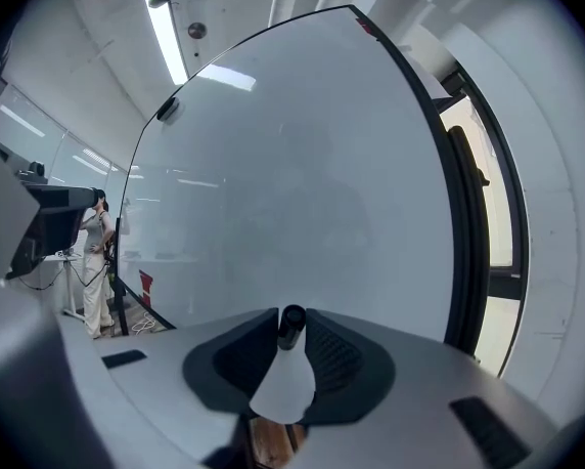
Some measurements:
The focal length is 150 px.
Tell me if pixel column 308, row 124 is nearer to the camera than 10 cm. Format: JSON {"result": false}
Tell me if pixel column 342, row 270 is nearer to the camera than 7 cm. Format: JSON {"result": false}
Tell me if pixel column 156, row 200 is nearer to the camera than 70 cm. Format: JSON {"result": true}
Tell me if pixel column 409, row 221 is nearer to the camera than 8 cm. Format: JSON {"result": false}
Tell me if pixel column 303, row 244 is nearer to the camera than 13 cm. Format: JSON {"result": false}
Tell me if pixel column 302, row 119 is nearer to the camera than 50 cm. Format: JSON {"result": true}
